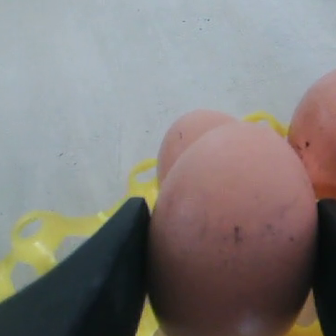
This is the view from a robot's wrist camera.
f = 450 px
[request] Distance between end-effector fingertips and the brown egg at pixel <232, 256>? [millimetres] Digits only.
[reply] 34
